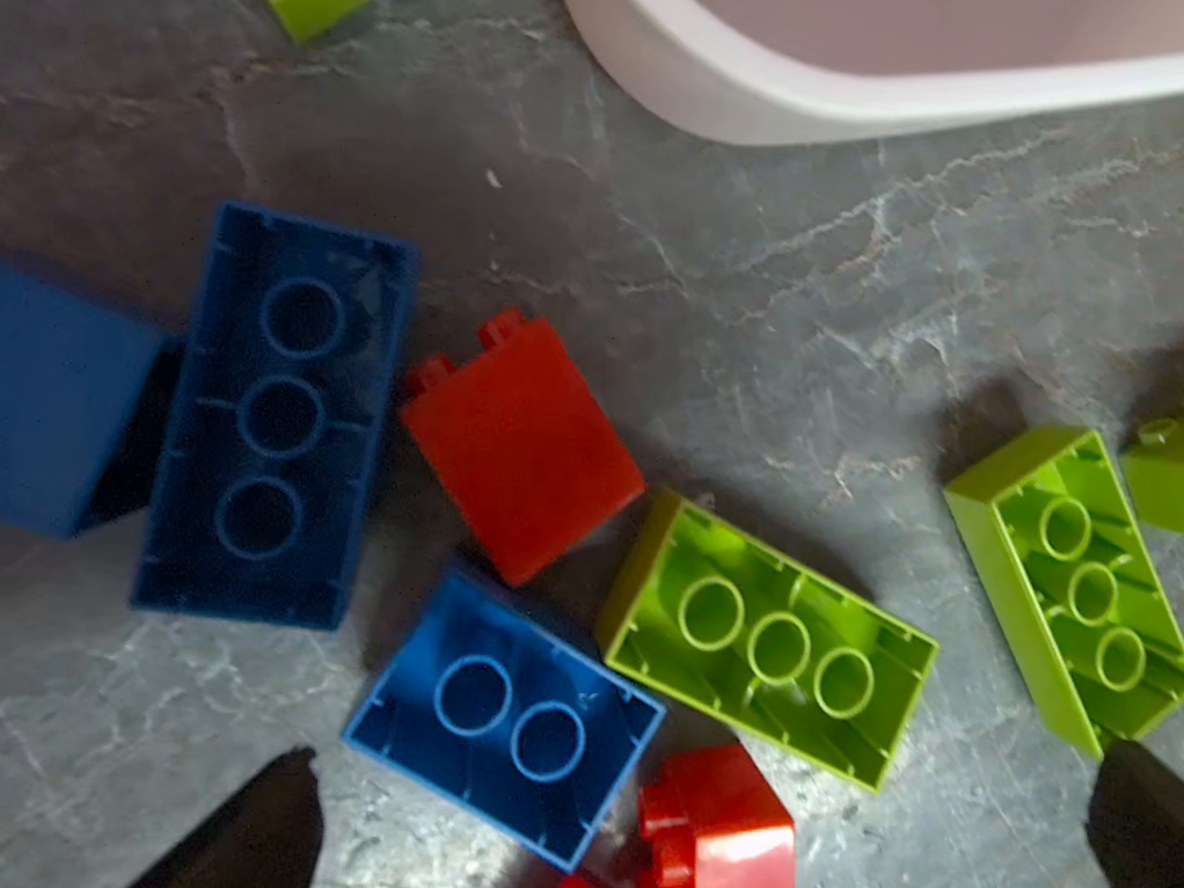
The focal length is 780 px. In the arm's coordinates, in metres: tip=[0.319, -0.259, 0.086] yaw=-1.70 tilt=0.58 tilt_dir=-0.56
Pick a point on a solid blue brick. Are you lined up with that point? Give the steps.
Solid blue brick: pixel (511, 723)
Going straight down, the gripper lands at: (622, 653)
Offset right in the picture ~ -0.020 m
Offset up in the picture ~ -0.012 m
Picture right, in the arm's axes = (cos(yaw), sin(yaw)) = (cos(-1.70), sin(-1.70)) = (-0.129, -0.992)
Picture up, in the arm's axes = (-sin(yaw), cos(yaw)) = (0.992, -0.129)
Move = offset right * picture right + offset up * picture up = -0.020 * (-0.129, -0.992) + (-0.012) * (0.992, -0.129) = (-0.009, 0.021) m
Target = tip + move = (0.319, -0.259) + (-0.009, 0.021) = (0.310, -0.238) m
Distance to move = sqrt((-0.009)**2 + 0.021**2) = 0.023 m
Lined up (within 0.02 m)? 0.023 >= 0.02, so no
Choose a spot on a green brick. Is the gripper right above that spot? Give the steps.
Green brick: pixel (1044, 516)
Going straight down, the gripper lands at: (622, 653)
Offset right in the picture ~ 0.094 m
Offset up in the picture ~ 0.019 m
Picture right, in the arm's axes = (cos(yaw), sin(yaw)) = (cos(-1.70), sin(-1.70)) = (-0.129, -0.992)
Picture up, in the arm's axes = (-sin(yaw), cos(yaw)) = (0.992, -0.129)
Move = offset right * picture right + offset up * picture up = 0.094 * (-0.129, -0.992) + 0.019 * (0.992, -0.129) = (0.007, -0.096) m
Target = tip + move = (0.319, -0.259) + (0.007, -0.096) = (0.326, -0.355) m
Distance to move = sqrt(0.007**2 + (-0.096)**2) = 0.096 m
Lined up (within 0.02 m)? 0.096 >= 0.02, so no
